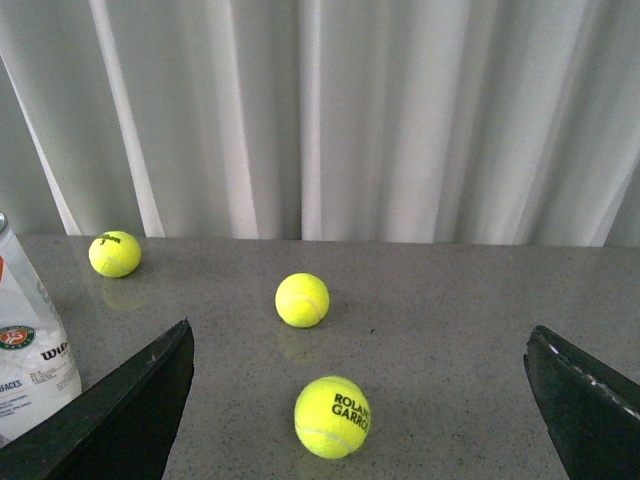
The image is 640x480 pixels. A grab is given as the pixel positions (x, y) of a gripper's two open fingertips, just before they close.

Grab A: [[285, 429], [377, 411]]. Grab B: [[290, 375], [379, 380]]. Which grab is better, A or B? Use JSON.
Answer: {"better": "A", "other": "misses"}

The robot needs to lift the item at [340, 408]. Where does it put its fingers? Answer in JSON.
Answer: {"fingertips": [[283, 415], [382, 422]]}

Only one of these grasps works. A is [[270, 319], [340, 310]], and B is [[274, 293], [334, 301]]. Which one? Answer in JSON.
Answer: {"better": "B", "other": "slips"}

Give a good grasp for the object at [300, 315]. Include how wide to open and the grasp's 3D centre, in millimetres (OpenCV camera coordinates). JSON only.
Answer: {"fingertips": [[271, 306], [334, 297]], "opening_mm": 81, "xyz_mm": [-22, 72, 501]}

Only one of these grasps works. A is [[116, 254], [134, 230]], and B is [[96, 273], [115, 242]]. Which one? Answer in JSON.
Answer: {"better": "B", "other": "finger_hits_object"}

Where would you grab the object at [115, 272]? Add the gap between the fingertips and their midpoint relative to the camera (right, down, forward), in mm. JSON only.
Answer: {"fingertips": [[87, 254], [145, 248]], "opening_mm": 82, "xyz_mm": [-306, 10, 596]}

